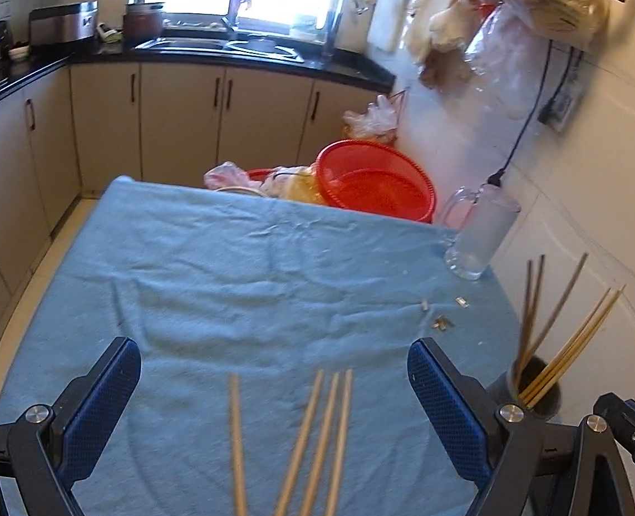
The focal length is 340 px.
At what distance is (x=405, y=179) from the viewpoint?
0.987 meters

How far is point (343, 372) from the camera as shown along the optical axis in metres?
0.367

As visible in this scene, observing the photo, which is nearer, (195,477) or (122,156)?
(195,477)

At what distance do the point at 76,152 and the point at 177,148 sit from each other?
542 mm

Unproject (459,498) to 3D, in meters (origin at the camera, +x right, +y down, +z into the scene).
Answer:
(0.160, 0.255, 0.276)

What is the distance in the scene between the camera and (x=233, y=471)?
0.836 feet

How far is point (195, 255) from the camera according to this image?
1.431 feet

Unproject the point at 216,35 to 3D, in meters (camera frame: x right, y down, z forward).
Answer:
(-0.495, -1.164, 1.458)

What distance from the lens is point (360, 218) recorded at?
23.90 inches

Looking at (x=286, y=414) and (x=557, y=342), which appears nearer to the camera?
(x=286, y=414)

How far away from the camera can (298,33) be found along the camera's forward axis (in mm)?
1598

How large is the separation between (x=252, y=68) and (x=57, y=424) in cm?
142.0

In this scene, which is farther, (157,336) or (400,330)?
(400,330)

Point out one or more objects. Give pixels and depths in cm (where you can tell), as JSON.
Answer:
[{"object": "blue cloth", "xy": [256, 275], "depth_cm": 44.2}, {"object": "red basin", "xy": [375, 183], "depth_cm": 100.7}, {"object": "clear glass mug", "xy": [478, 233]}]

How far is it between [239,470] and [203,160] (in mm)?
1435

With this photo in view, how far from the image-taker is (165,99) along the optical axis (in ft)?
4.042

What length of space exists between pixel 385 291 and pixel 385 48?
133.1 cm

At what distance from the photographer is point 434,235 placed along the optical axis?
63.3 cm
